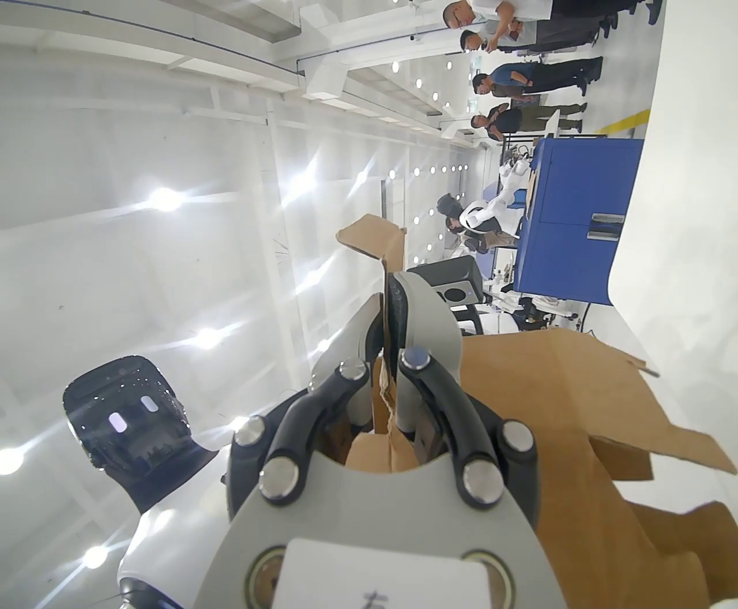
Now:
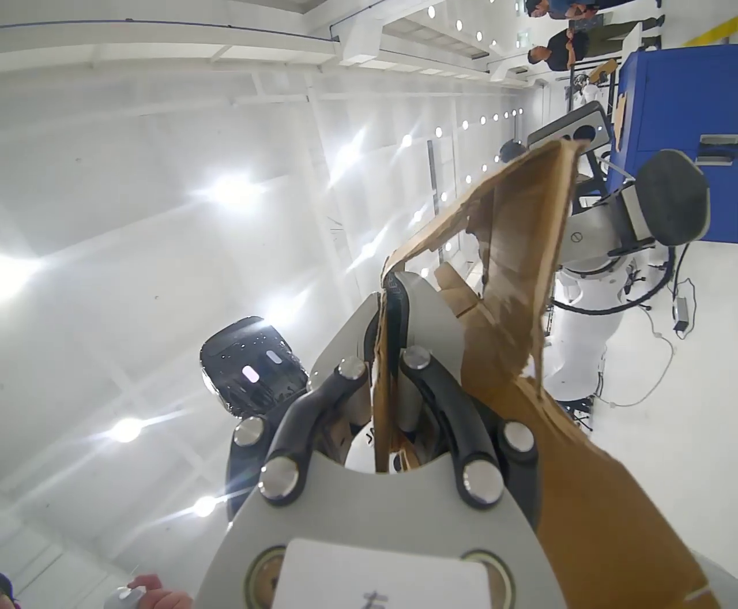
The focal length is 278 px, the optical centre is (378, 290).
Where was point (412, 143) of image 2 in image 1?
[367, 180]
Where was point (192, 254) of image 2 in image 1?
[114, 262]
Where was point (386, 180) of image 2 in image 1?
[336, 212]
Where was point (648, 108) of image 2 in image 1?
[551, 186]
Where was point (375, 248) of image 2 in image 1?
[320, 276]
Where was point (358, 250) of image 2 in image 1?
[303, 277]
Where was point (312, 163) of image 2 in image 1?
[263, 185]
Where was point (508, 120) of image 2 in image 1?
[455, 174]
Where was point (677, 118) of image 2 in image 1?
[574, 197]
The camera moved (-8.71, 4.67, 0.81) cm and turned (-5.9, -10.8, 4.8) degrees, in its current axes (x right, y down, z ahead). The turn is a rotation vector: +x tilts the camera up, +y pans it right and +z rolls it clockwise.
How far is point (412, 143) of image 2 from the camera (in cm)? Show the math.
In image 1: (367, 180)
Lens distortion: small
Without the rotation = (367, 180) rotated by (5.9, 10.8, -4.8) degrees = (409, 143)
Shift in x = 409 - 412 = -3 px, too small to triangulate
Estimated depth ~ 556.3 cm
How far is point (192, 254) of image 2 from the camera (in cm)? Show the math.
In image 1: (114, 262)
Lens distortion: too large to triangulate
Estimated depth ~ 328.3 cm
